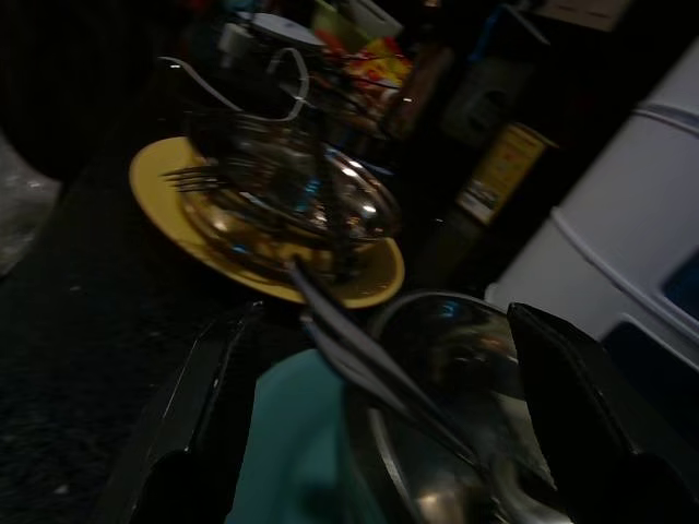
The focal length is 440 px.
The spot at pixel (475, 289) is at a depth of 450 mm.
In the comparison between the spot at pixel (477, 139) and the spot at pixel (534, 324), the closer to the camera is the spot at pixel (534, 324).
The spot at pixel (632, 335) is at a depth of 293 mm.
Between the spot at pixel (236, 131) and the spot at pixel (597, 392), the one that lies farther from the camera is the spot at pixel (236, 131).
